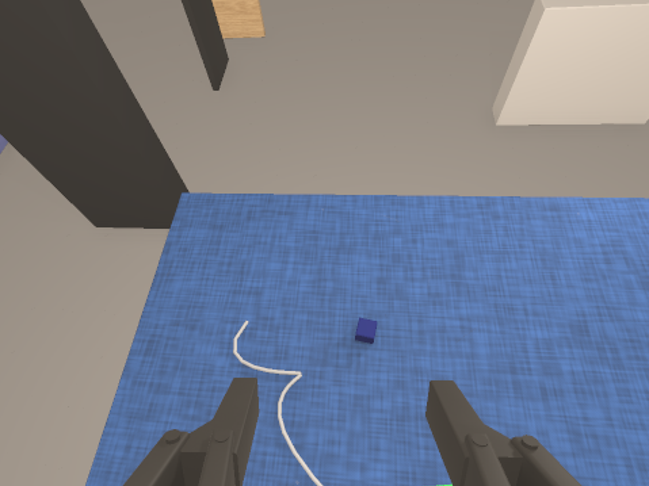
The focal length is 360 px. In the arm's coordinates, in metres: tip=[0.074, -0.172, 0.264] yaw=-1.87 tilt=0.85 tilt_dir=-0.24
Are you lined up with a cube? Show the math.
Cube: pixel (366, 330)
Going straight down, the gripper lands at: (346, 444)
Gap right in the image: about 0.027 m
Gap up in the image: about 0.117 m
Image right, in the arm's axes = (cos(yaw), sin(yaw)) = (cos(-1.87), sin(-1.87)) = (-0.295, -0.956)
Image up, in the arm's axes = (-sin(yaw), cos(yaw)) = (0.956, -0.295)
Move = gap right * image right + gap up * image up = 0.027 * (-0.295, -0.956) + 0.117 * (0.956, -0.295) = (0.104, -0.060) m
Goal = tip + move = (0.074, -0.172) + (0.104, -0.060) = (0.178, -0.232) m
Length of the move = sqrt(0.104^2 + (-0.060)^2) = 0.120 m
Lined up (within 0.02 m)? 0.120 >= 0.02, so no
